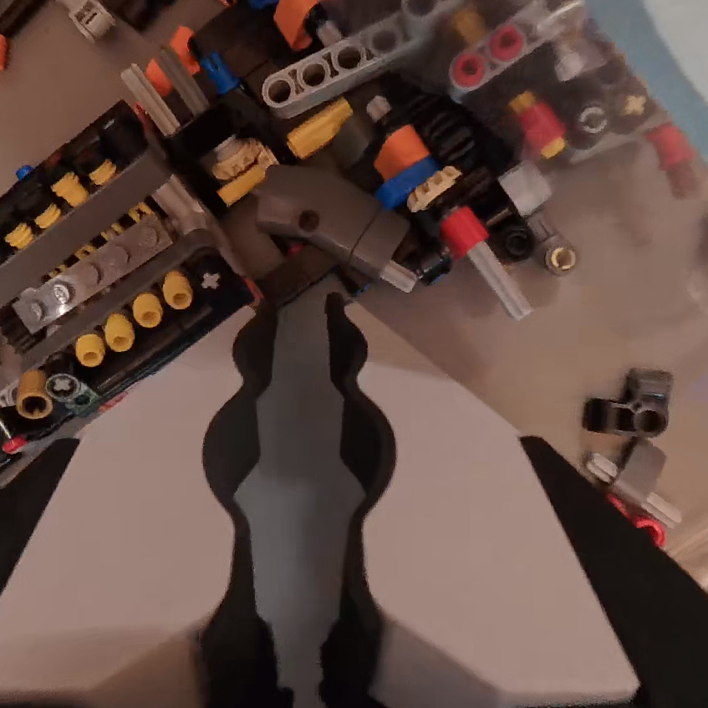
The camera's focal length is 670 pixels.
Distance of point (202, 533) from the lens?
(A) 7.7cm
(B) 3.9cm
(A) 7.7cm
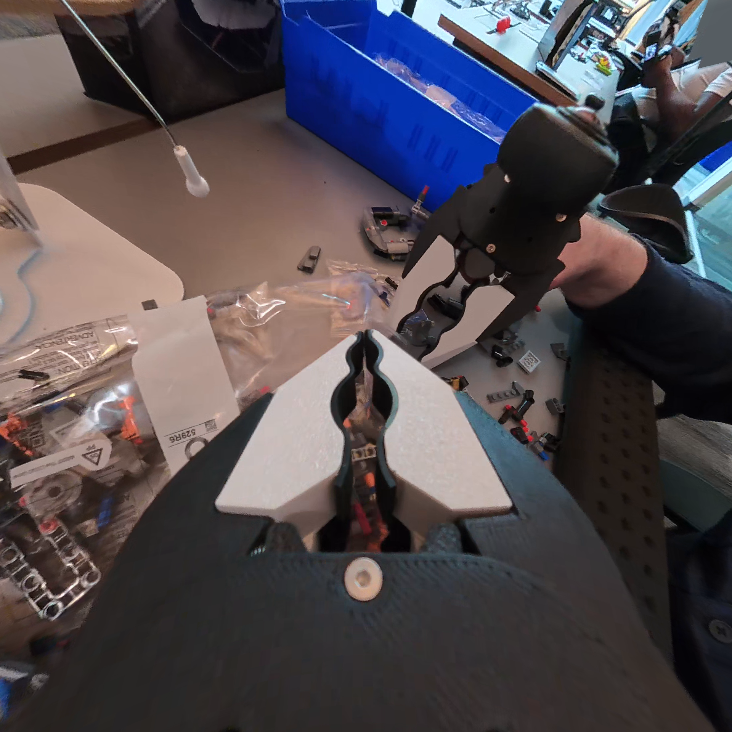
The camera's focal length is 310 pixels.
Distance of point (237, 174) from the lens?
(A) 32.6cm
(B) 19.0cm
(A) 32.6cm
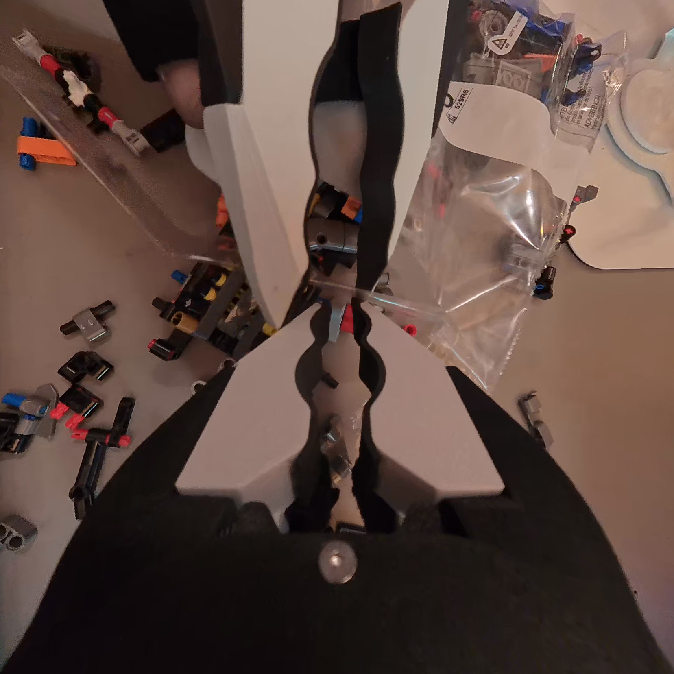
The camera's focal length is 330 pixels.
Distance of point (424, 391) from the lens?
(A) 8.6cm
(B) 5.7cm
(A) 8.6cm
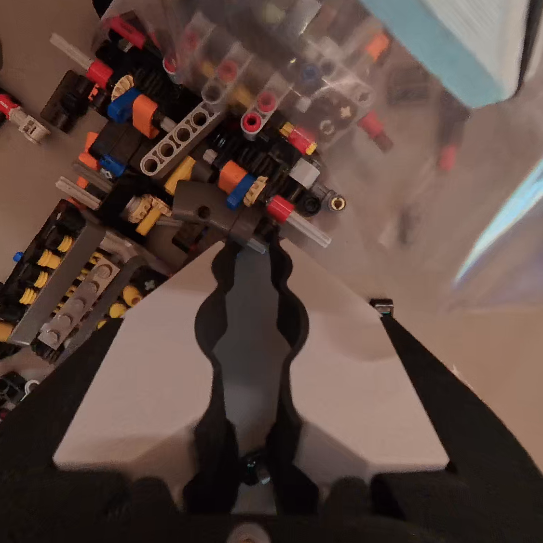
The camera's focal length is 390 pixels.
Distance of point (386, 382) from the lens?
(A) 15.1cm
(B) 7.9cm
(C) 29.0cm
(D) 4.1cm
(B) 7.9cm
